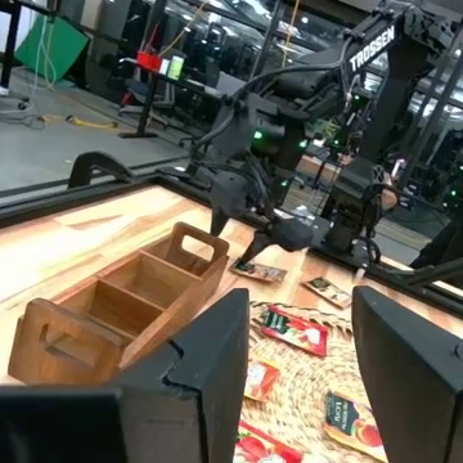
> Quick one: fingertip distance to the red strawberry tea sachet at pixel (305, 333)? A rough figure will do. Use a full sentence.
The separation between the fingertips and the red strawberry tea sachet at pixel (305, 333) measures 37 centimeters.
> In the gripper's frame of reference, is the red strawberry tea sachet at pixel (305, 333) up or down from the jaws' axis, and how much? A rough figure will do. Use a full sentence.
The up/down move of the end effector in its own frame that lines it up with the red strawberry tea sachet at pixel (305, 333) is 21 centimeters down.
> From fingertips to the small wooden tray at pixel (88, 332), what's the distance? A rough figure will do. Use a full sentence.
Measured at the fingertips, my distance to the small wooden tray at pixel (88, 332) is 20 centimeters.
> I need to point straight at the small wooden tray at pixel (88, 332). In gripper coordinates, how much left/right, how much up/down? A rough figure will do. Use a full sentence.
Aligning the claw with the small wooden tray at pixel (88, 332) in the gripper frame takes 12 centimeters left and 9 centimeters down.
